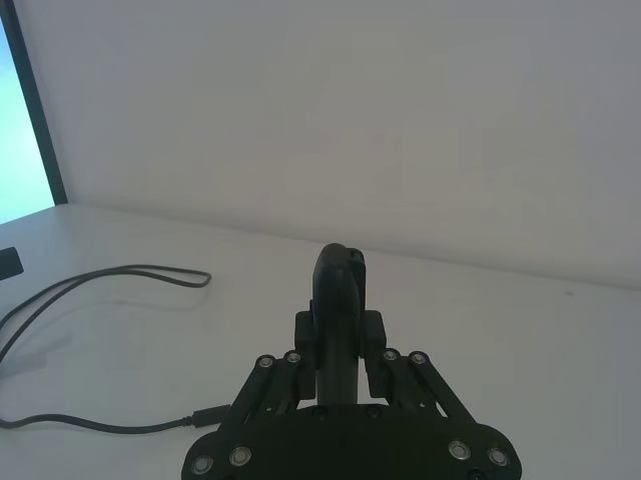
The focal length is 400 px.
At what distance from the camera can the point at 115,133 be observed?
0.720 metres

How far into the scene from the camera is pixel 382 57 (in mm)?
519

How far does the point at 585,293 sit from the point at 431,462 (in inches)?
20.89

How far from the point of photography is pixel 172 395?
372mm

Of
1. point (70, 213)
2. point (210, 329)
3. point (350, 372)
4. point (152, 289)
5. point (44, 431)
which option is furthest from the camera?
point (70, 213)

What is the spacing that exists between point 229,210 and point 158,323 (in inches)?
11.49

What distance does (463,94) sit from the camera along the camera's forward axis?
1.656ft

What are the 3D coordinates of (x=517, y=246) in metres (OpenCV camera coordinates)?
(0.284, 0.009, 0.571)

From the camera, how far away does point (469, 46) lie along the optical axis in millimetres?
480

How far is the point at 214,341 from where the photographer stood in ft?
1.436

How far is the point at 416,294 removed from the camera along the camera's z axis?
0.520 metres

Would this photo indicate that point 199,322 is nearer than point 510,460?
No

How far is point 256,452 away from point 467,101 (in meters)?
0.511

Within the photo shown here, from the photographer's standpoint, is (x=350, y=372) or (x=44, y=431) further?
(x=44, y=431)

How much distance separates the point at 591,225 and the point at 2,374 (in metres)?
0.709

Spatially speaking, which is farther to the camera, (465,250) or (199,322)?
(465,250)

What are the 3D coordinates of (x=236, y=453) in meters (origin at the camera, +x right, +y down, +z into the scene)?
(-0.022, 0.055, 0.101)

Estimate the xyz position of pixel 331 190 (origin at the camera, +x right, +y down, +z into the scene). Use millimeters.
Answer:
(14, -79, 632)

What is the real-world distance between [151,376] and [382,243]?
38.9 cm

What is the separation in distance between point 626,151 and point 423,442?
1.717ft

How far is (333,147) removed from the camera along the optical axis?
598 mm

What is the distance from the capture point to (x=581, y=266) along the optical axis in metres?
0.550

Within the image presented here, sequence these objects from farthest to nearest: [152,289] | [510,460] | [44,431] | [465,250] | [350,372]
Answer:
[465,250]
[152,289]
[44,431]
[350,372]
[510,460]
